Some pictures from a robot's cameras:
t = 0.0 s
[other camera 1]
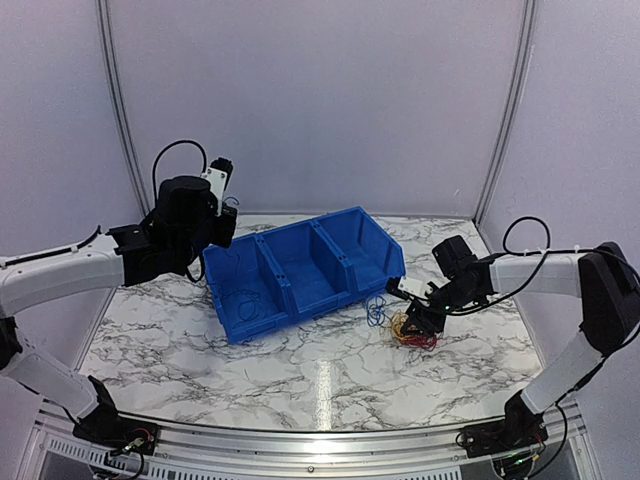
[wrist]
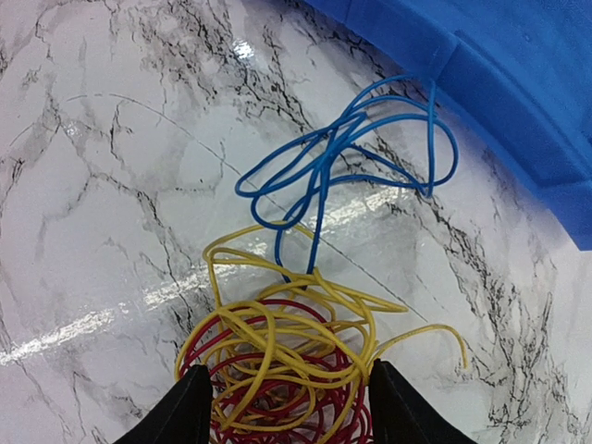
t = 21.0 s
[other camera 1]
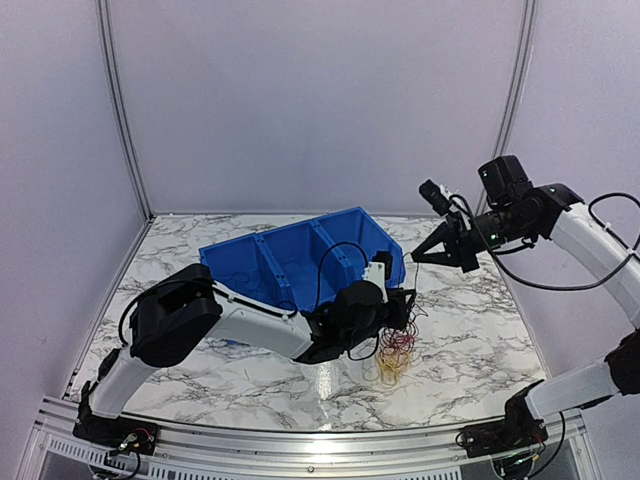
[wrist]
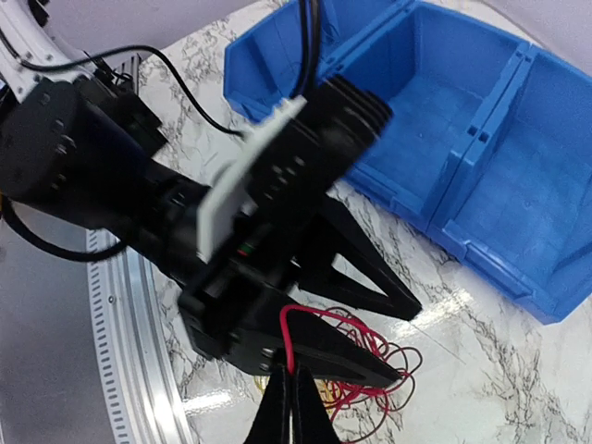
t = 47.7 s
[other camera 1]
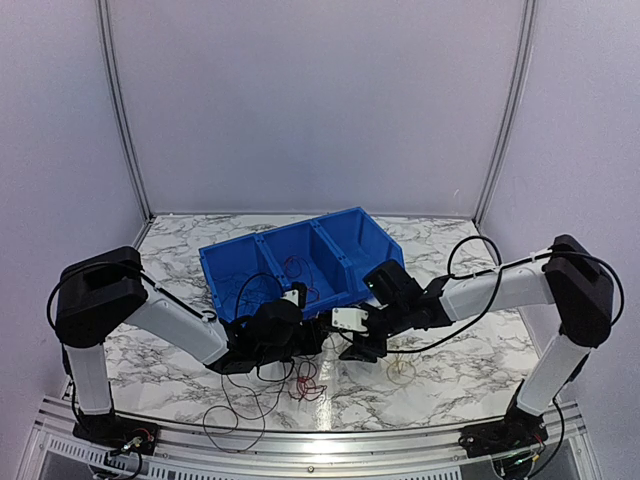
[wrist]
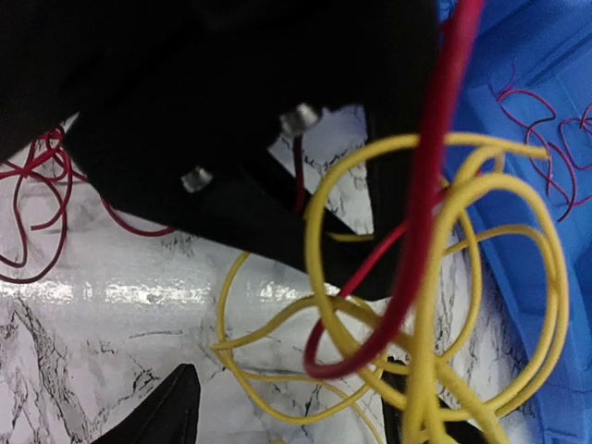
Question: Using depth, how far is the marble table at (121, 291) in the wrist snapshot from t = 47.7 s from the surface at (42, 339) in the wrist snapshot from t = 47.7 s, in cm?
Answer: 4.7 centimetres

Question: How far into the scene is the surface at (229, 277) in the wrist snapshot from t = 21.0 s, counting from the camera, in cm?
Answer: 13.0 centimetres

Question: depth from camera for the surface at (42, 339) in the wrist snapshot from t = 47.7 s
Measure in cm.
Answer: 10.3 centimetres

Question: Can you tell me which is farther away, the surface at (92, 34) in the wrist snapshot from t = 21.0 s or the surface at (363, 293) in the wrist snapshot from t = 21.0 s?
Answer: the surface at (92, 34) in the wrist snapshot from t = 21.0 s

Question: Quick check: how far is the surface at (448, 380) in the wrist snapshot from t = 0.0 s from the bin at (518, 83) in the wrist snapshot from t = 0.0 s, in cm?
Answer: 12.9 centimetres

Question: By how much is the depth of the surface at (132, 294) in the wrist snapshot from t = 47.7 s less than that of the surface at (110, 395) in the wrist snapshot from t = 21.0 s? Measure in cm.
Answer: 21.5 centimetres

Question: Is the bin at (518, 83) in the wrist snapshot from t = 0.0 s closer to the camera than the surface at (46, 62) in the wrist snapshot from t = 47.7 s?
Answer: no

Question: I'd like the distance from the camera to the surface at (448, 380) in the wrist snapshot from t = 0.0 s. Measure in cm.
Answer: 12.4 centimetres

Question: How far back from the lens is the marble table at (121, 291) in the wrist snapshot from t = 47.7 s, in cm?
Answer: 11.5 centimetres

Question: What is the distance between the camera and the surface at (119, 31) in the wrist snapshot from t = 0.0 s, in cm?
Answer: 14.2 centimetres

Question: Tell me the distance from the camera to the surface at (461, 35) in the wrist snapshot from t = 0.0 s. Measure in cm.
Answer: 8.3 centimetres

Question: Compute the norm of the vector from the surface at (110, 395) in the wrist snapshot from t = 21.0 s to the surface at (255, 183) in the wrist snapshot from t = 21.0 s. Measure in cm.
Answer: 40.0 centimetres

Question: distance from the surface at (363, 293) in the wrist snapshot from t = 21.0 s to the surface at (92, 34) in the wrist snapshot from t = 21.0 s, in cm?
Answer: 82.0 centimetres

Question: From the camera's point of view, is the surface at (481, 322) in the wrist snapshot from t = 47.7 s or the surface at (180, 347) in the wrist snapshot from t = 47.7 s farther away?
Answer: the surface at (481, 322) in the wrist snapshot from t = 47.7 s

